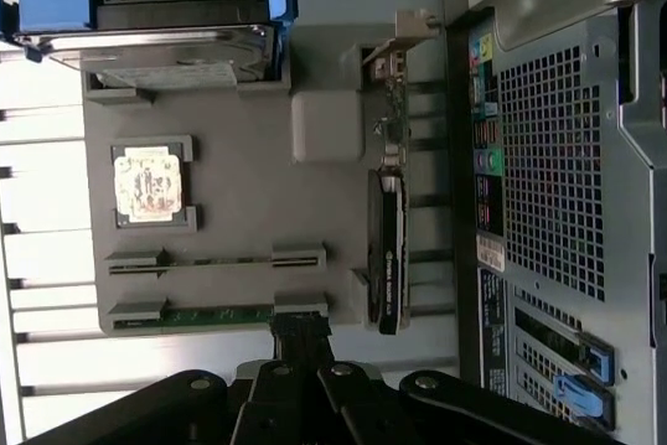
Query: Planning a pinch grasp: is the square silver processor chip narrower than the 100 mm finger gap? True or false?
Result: True.
